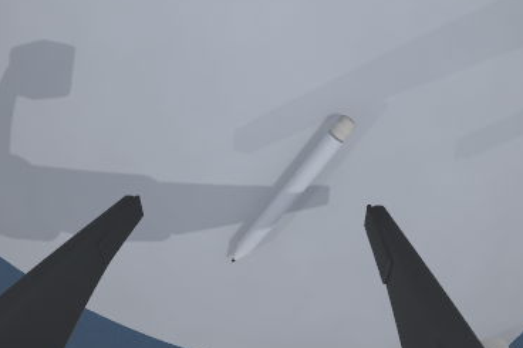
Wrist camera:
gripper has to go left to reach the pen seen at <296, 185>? no
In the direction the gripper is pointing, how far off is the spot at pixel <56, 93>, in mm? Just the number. 21
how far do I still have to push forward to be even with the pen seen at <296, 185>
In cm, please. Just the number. 1.3
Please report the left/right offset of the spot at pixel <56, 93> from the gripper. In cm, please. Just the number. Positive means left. 10.0
